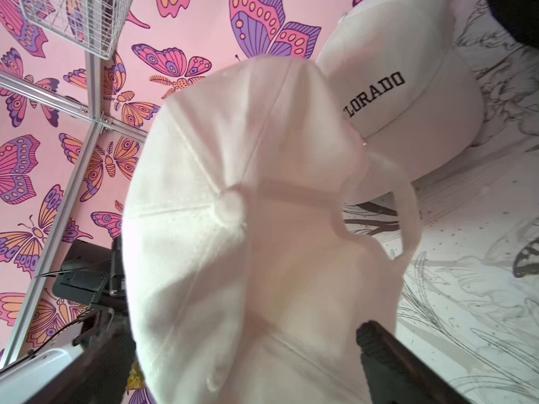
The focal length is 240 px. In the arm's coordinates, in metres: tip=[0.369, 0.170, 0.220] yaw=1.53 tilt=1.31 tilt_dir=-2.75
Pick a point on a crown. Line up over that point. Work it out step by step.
Crown: pixel (240, 214)
Where the gripper would land: (472, 359)
Gap right in the picture ≈ 0.026 m (as if seen from straight overhead; perspective puts the point's pixel left of the landing spot)
Gap up in the picture ≈ 0.034 m
Picture right, in the arm's axes = (cos(yaw), sin(yaw)) = (cos(1.53), sin(1.53)) = (0.041, 0.999)
Picture up, in the arm's axes = (-sin(yaw), cos(yaw)) = (-0.999, 0.041)
Move = gap right * picture right + gap up * picture up = 0.026 * (0.041, 0.999) + 0.034 * (-0.999, 0.041) = (-0.033, 0.027) m
New position = tip + move = (0.369, 0.170) + (-0.033, 0.027) = (0.336, 0.197) m
Distance to move = sqrt((-0.033)^2 + 0.027^2) = 0.043 m
Already lined up (within 0.02 m)? 0.043 >= 0.02, so no
